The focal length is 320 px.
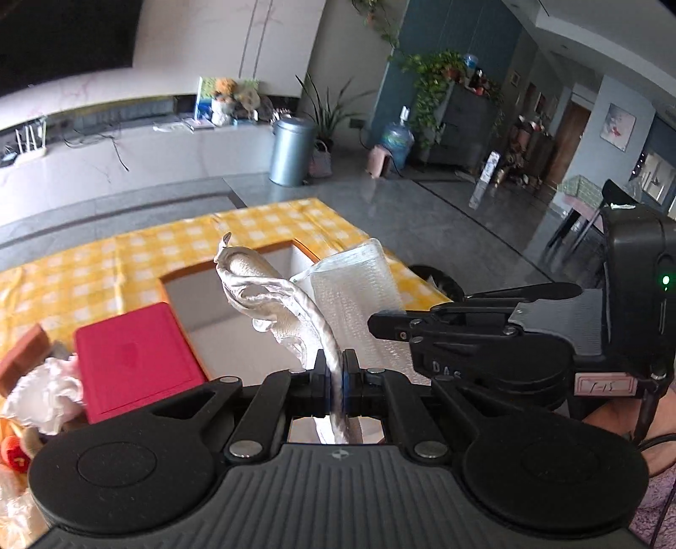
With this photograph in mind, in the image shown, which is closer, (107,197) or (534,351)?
(534,351)

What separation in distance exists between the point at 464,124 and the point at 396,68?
102.9cm

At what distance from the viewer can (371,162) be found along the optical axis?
2349mm

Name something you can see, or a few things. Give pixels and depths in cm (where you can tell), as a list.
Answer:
- red flat box [135,359]: 23.5 cm
- brown block [21,359]
- cream quilted cloth [270,295]
- crumpled white cloth [46,397]

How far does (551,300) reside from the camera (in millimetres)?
155

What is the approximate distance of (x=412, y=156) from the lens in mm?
2837

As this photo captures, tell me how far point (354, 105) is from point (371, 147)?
480mm

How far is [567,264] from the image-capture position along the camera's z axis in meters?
2.231

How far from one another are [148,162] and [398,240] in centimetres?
144.0

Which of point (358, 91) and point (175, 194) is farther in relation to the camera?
point (358, 91)

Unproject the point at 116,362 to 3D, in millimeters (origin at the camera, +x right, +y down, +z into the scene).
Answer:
(-201, 71, 226)

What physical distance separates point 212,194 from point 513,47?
13.195 feet

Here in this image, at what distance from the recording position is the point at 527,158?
164.37 inches

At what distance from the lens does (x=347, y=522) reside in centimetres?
4.1

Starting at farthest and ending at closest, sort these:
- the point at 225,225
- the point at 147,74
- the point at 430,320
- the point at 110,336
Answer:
the point at 147,74 → the point at 225,225 → the point at 110,336 → the point at 430,320

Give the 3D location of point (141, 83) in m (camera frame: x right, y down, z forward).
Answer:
(-1.108, -1.115, 1.238)

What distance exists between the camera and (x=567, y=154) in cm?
396.9

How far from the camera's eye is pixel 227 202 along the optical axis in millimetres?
1555
